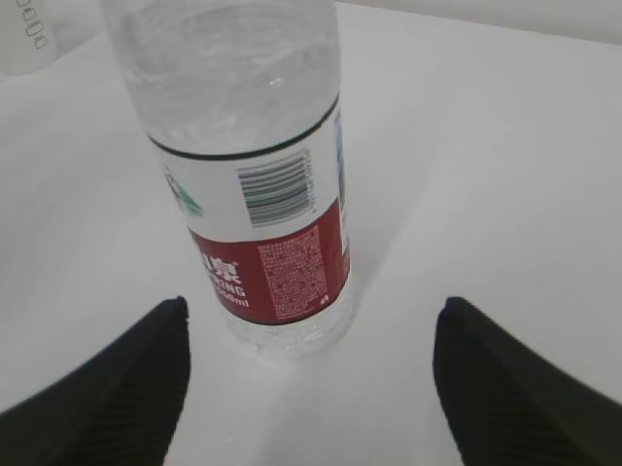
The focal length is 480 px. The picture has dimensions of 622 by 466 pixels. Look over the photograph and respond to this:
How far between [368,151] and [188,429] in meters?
0.198

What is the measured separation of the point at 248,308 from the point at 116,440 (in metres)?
0.108

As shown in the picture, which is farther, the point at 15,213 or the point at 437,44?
the point at 437,44

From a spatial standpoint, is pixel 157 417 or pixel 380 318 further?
pixel 380 318

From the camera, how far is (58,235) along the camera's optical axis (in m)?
0.294

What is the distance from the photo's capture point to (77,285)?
263 millimetres

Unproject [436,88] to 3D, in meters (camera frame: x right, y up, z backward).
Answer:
(0.094, 0.096, -0.362)

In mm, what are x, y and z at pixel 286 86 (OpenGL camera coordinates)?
(-7, 34, -126)

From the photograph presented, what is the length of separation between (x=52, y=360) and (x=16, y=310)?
0.046m

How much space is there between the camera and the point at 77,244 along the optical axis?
0.286 m

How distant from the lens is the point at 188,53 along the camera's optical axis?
11.8 centimetres

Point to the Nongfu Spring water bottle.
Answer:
[258,175]

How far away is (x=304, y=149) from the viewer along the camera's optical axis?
13.8cm

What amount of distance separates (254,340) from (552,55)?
0.327m

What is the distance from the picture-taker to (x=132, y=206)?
30.5 centimetres

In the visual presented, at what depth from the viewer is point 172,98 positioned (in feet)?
0.407

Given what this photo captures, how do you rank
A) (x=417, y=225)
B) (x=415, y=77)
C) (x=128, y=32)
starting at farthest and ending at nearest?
1. (x=415, y=77)
2. (x=417, y=225)
3. (x=128, y=32)

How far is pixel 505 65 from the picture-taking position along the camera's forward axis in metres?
0.374
